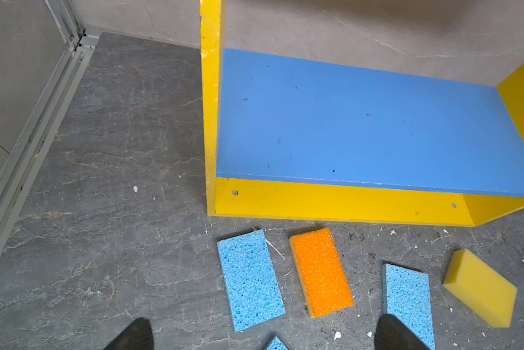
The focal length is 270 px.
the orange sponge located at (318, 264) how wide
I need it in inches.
I'd estimate 2.7 in.
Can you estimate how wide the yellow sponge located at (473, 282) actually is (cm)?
7.4 cm, roughly.
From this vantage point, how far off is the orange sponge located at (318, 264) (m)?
Close to 0.419 m.
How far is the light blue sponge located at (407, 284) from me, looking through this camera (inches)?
Maybe 17.2 in.
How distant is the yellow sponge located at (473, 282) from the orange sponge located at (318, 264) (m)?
Around 0.263 m.
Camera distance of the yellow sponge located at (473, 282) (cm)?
Looks like 44.2 cm.
